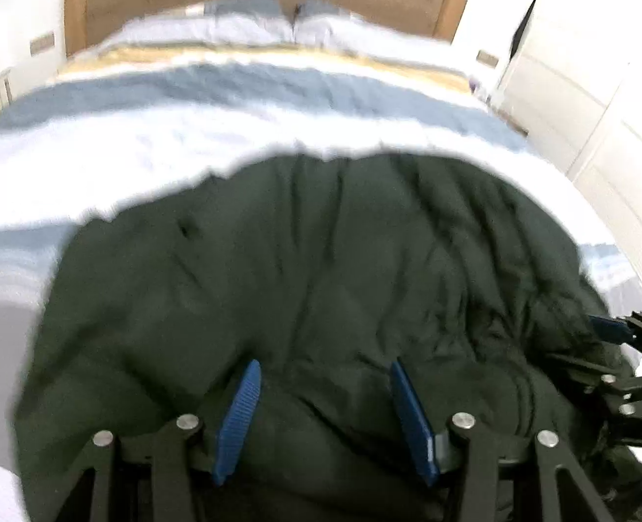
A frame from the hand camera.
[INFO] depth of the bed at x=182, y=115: 40.4 centimeters.
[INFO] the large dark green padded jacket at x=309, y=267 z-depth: 15.0 centimeters.
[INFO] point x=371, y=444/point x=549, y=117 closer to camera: Point x=371, y=444.
